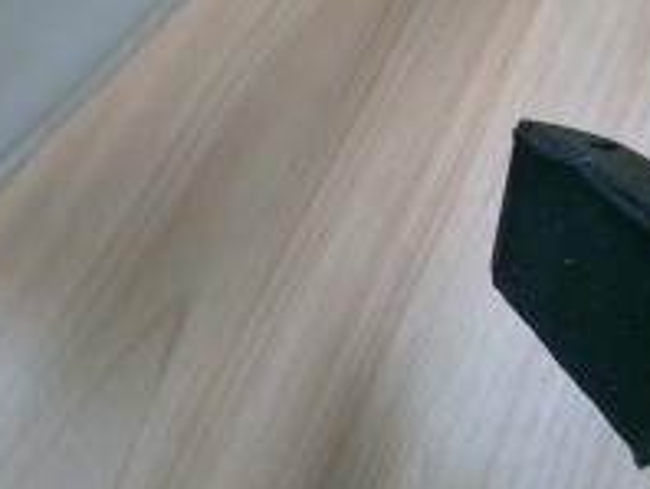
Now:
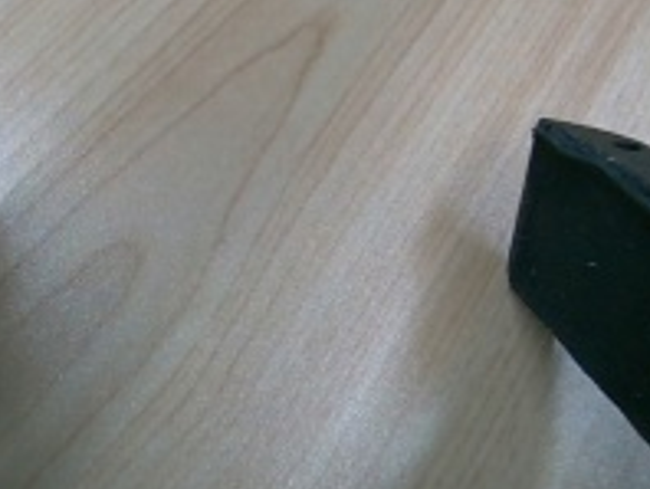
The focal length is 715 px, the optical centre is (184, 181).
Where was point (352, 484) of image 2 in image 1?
out of view
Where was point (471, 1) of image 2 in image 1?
[300, 261]
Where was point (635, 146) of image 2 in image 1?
on the gripper
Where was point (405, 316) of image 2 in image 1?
out of view
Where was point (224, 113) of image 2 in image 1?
[116, 393]
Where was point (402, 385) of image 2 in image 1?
out of view
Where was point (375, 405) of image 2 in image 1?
out of view
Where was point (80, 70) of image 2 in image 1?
[6, 372]
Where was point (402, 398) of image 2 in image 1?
out of view
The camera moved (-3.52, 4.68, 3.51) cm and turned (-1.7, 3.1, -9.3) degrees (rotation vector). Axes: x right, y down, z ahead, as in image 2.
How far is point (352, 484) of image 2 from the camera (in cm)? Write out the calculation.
Same point in image 1: out of view, so can't triangulate
Depth ≈ 9.1 cm
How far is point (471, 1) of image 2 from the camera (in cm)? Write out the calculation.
Same point in image 1: (300, 261)
Lens distortion: small
Without the rotation = (300, 261) rotated by (1.7, -3.1, 9.3) degrees = (248, 254)
Shift in y = 254 − 1 = 253 px
Pixels from centre = 254 − 181 = 73 px
Depth = (focal length × move down − pixels from centre × move ahead) ÷ shift = (715 × 4.68 − 73 × 3.51) ÷ 253 = (3346.2 − 256.23) ÷ 253 = 3089.97 ÷ 253 = 12.2 cm
